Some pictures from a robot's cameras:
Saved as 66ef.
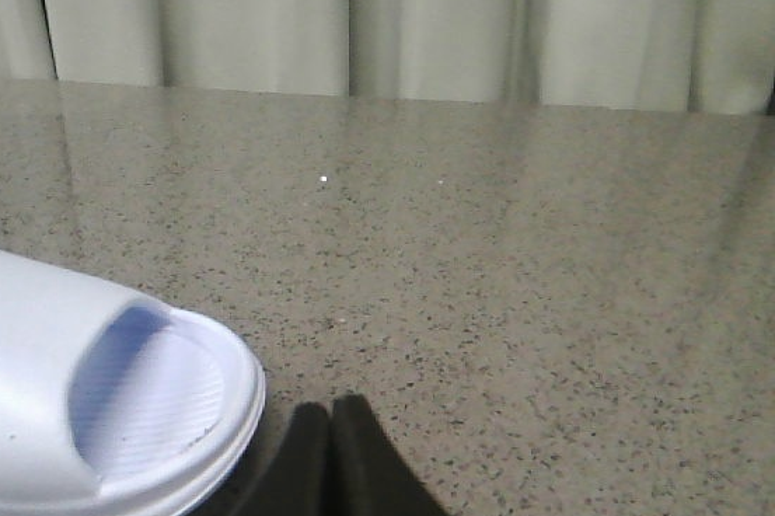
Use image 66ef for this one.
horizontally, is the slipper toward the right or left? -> Left
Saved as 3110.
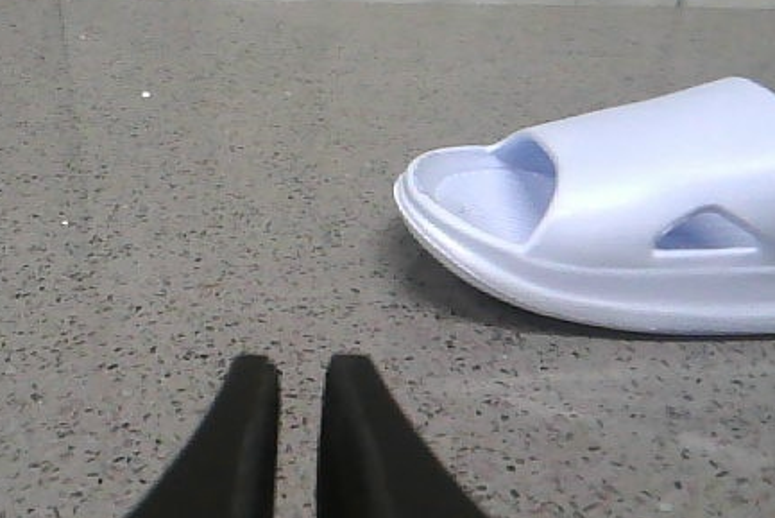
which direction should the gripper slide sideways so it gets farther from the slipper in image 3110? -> Left
